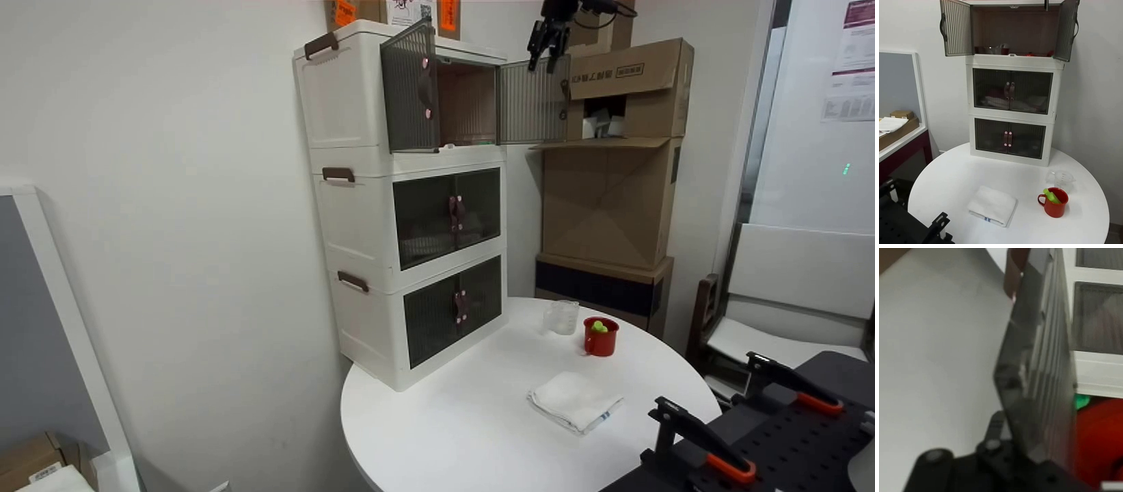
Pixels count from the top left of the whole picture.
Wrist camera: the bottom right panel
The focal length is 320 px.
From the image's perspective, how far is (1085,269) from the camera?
1.937 feet

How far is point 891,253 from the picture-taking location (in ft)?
4.188

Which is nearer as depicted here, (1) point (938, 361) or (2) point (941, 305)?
(1) point (938, 361)

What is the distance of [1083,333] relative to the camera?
44.1 cm

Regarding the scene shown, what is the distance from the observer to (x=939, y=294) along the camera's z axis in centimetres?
113.8

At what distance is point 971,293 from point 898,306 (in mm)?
234

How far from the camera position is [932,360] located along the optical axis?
0.880m

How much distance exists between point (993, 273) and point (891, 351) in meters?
0.538

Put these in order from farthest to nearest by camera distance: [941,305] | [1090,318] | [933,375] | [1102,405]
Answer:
[941,305] > [933,375] > [1090,318] > [1102,405]

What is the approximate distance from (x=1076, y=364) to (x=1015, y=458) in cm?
28.5

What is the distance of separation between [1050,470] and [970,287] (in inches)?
44.56

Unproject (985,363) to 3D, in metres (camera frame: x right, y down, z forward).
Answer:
(-0.039, -0.016, 0.865)

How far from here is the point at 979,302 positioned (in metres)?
1.096

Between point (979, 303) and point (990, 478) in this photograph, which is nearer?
point (990, 478)

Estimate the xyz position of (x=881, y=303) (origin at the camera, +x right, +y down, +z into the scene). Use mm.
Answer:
(-371, -209, 1099)

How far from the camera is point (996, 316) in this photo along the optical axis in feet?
3.381

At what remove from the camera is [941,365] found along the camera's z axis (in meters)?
0.864
